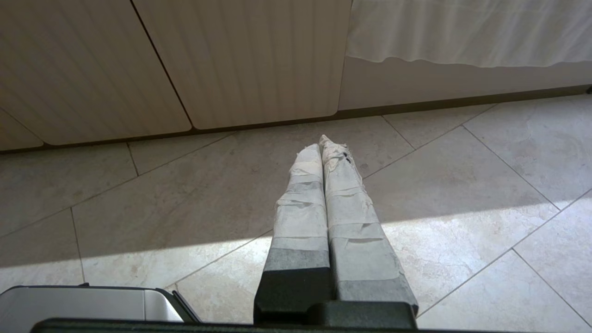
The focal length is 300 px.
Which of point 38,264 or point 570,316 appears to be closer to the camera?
point 570,316

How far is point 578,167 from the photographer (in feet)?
2.735

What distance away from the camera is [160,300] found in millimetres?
433

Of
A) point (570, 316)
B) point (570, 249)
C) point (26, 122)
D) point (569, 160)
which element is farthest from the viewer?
point (569, 160)

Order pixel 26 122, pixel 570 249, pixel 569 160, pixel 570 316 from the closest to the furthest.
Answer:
pixel 570 316
pixel 570 249
pixel 26 122
pixel 569 160

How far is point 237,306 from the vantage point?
65.9 centimetres

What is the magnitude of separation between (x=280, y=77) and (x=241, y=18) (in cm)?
17.6

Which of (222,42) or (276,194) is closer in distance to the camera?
(222,42)

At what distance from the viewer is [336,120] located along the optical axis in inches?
36.99

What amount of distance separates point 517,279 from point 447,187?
0.260 metres

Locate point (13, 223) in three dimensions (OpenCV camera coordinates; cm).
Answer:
(-75.3, 14.5, 78.2)

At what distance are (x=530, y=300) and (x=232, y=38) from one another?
34.12 inches

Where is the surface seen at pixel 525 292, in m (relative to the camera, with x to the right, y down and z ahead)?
(0.510, 0.279, 0.661)

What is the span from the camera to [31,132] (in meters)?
0.792

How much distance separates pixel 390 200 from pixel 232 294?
0.453 m

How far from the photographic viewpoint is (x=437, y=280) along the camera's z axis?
2.222ft

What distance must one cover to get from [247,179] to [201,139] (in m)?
0.212

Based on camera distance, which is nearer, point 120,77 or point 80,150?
point 120,77

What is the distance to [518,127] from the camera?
0.902 meters

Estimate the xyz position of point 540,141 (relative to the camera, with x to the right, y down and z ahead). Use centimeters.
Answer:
(72.2, -7.9, 87.6)

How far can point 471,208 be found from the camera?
30.28 inches

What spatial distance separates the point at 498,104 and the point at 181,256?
1.049 meters

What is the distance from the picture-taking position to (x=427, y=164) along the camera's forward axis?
841 mm
